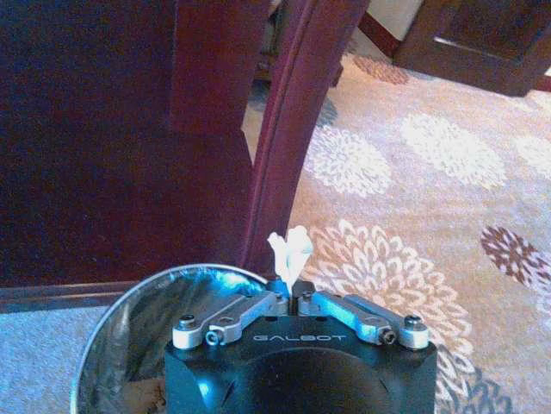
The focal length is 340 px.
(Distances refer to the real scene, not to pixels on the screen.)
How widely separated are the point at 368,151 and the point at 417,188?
196 millimetres

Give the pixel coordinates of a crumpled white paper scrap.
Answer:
(289, 251)

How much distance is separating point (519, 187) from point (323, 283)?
38.09 inches

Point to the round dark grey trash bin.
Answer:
(115,323)

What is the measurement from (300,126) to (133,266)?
36.9cm

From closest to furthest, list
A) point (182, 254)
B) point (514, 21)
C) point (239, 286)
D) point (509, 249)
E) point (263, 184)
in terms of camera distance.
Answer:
point (239, 286) < point (263, 184) < point (182, 254) < point (509, 249) < point (514, 21)

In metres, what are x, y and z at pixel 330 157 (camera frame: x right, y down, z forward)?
(0.179, -0.160, 1.037)

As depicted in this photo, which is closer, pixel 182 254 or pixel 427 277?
pixel 182 254

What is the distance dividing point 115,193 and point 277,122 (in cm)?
39.0

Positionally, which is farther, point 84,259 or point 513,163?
point 513,163

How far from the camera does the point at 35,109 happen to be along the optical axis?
70.3cm

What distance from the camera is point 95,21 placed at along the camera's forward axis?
61.7 centimetres

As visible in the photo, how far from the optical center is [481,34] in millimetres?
1668

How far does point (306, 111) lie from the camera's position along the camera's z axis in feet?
1.449

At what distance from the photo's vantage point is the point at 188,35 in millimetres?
669

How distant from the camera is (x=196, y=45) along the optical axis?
2.246ft

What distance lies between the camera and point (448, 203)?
103.8 centimetres

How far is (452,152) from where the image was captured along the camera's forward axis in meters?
1.272

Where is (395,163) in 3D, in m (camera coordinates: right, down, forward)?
(0.409, -0.152, 1.112)
